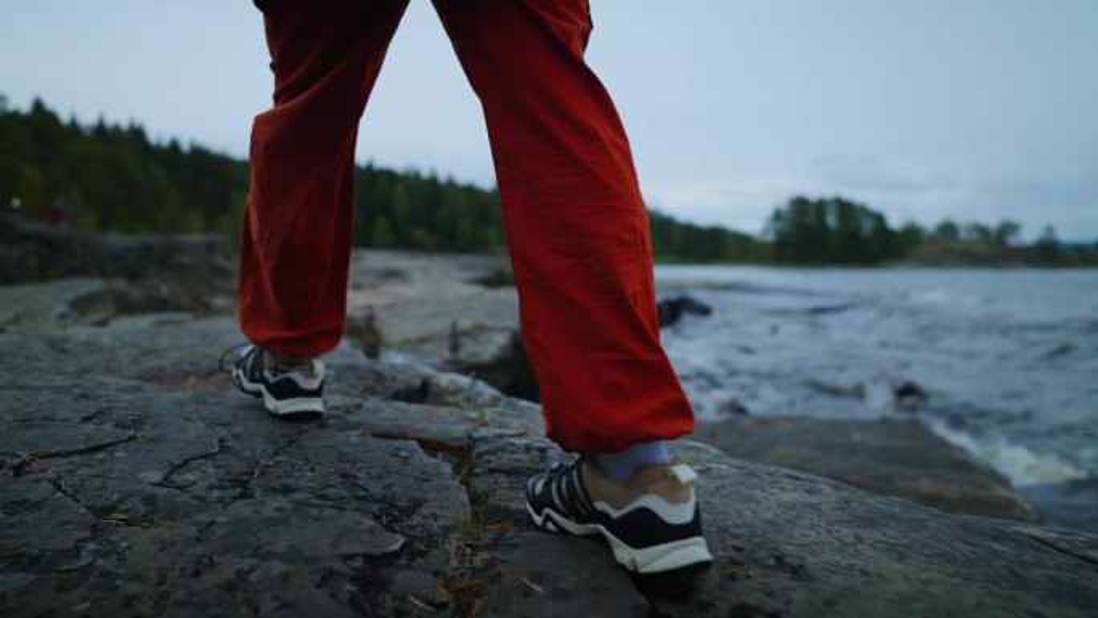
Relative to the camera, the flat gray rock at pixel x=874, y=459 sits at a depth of 1876 mm.
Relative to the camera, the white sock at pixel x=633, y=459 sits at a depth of 704 mm.
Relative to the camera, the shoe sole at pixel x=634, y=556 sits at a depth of 676 mm.
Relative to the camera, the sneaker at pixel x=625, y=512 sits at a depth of 691 mm.
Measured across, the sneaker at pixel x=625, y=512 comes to 94 mm.
